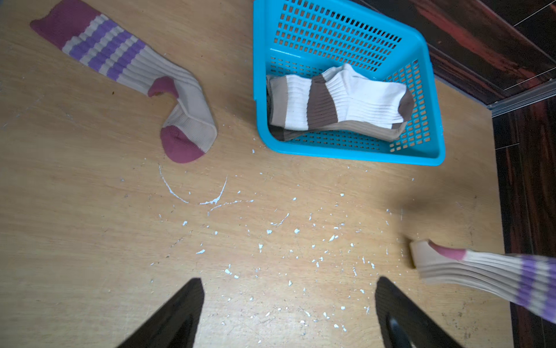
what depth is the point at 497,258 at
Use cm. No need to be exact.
The estimated depth of the point at 497,258 from the camera is 29 centimeters.
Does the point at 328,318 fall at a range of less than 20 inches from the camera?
Yes.
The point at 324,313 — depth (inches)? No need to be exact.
From where the picture was taken, the point at 324,313 is about 13 inches away.
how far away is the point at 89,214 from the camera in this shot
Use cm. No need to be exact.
Relative to the camera, the point at 89,214 sits at a depth of 25 centimeters.
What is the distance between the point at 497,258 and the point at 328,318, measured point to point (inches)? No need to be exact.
The 3D distance between the point at 497,258 and the point at 328,318 comes to 11 inches.
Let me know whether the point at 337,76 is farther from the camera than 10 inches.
Yes.
